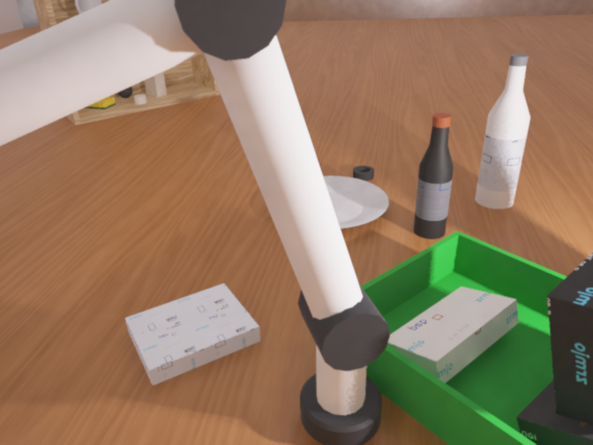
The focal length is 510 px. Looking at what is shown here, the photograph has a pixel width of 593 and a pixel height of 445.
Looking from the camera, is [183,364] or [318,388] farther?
[183,364]

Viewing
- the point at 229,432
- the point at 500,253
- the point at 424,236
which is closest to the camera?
the point at 229,432

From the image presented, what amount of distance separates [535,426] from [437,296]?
28.4 centimetres

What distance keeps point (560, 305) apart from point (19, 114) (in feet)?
1.599

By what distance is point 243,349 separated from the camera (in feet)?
2.376

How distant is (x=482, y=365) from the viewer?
2.238 ft

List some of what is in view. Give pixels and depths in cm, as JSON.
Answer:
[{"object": "bottle", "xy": [505, 141], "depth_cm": 100.1}]

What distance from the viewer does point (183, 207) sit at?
1120mm

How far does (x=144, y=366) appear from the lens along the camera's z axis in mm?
695

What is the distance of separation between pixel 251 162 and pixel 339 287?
0.152 metres

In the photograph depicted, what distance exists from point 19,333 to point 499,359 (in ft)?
2.302

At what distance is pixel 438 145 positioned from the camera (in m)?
0.897

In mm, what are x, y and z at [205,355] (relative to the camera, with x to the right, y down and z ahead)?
(-126, 182, 693)

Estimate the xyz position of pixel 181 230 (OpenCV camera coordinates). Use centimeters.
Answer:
(-23.6, 1.7, 103.0)

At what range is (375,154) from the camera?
1.355 m

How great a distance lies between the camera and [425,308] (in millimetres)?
789

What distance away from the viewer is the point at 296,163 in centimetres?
41.4

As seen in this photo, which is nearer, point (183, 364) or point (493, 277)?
point (183, 364)
